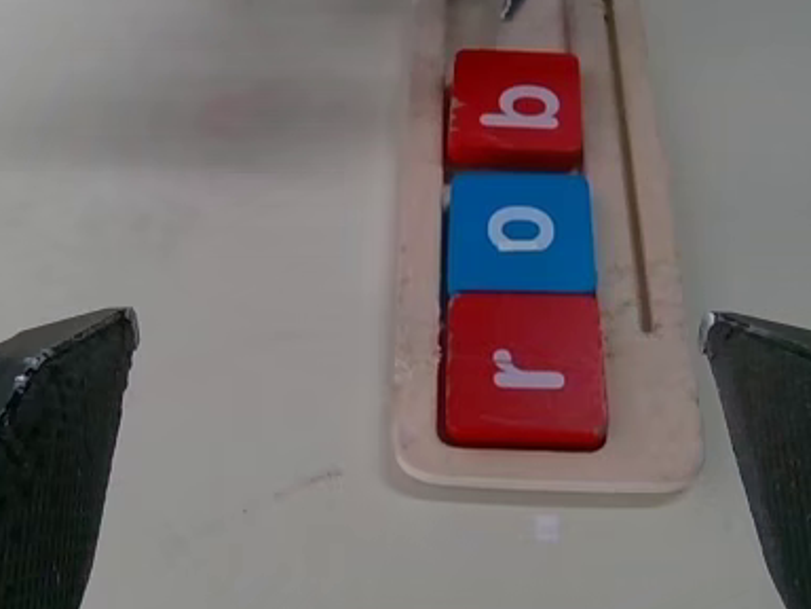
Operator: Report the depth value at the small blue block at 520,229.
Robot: Close to 17.6 centimetres.
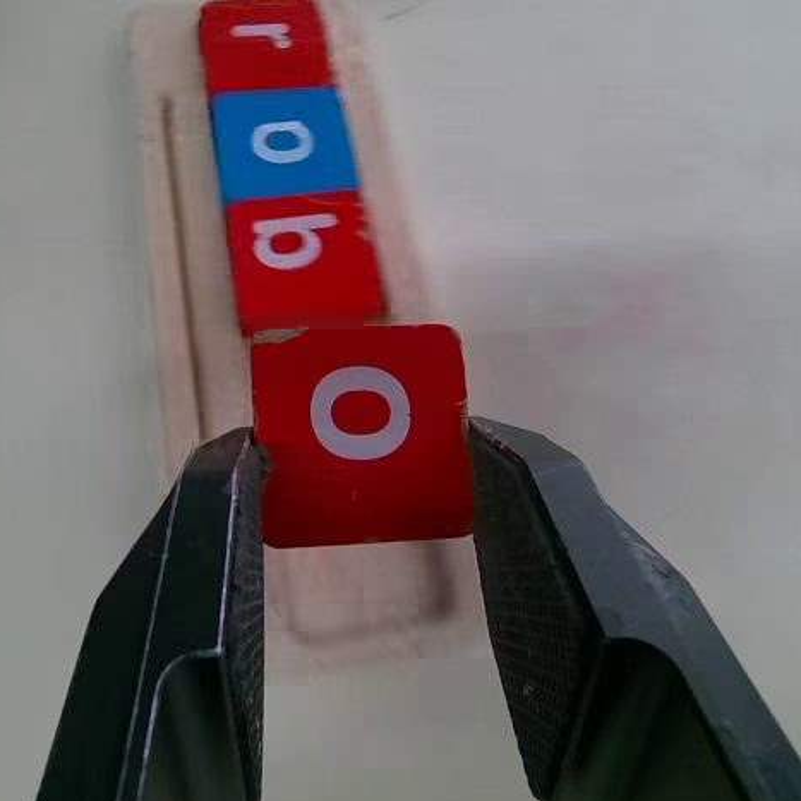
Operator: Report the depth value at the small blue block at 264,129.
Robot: Close to 15.9 centimetres.
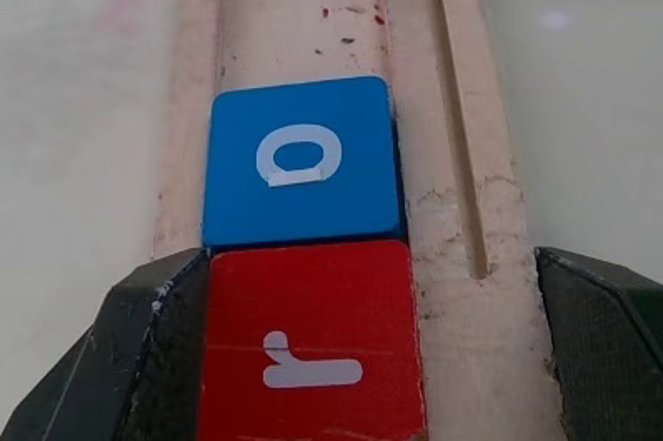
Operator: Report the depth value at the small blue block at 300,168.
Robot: Close to 11.1 centimetres.
